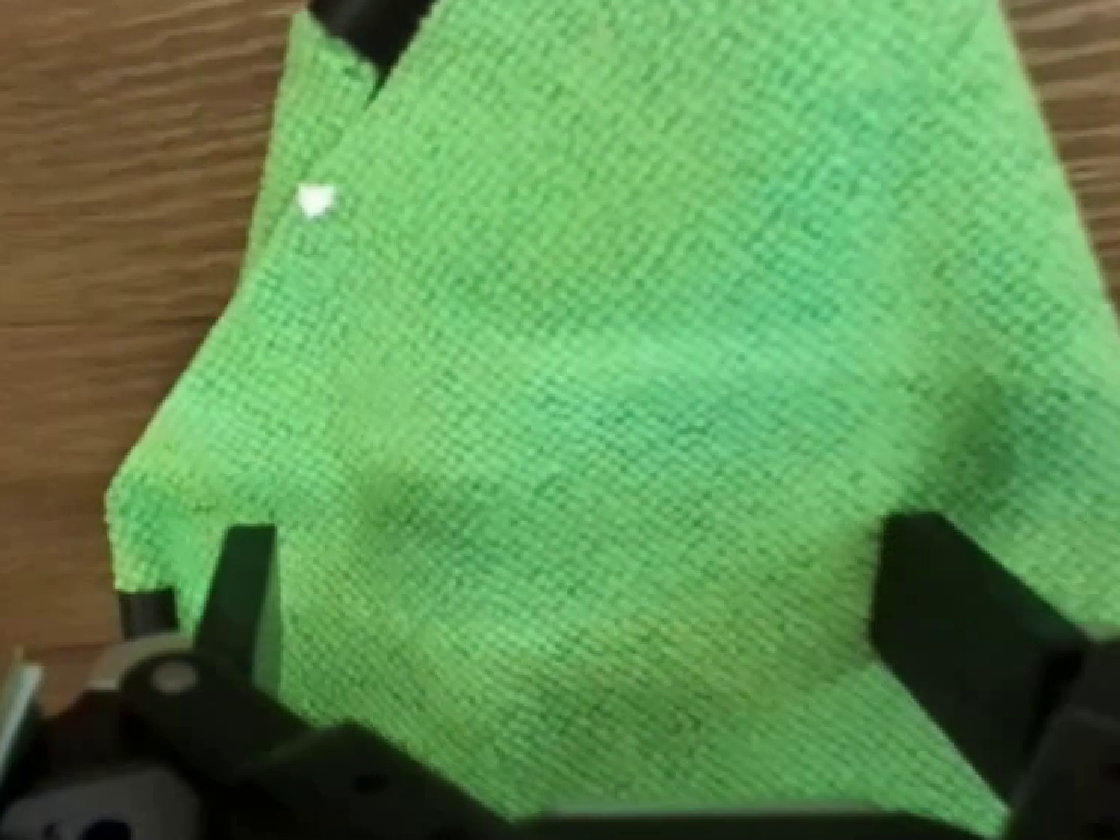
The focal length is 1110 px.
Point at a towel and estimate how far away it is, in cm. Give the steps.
Location: (670, 313)
Edges: (175, 587), (1084, 235)
Apparent size = √((1084 - 175)² + (587 - 235)²) = 975 px
Actual size ≈ 13.2 cm
Depth = focal length · actual size / apparent size = 1110 · 13.2 / 975 = 15.0 cm
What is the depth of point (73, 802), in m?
0.11
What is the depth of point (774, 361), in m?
0.15
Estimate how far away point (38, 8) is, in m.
0.17
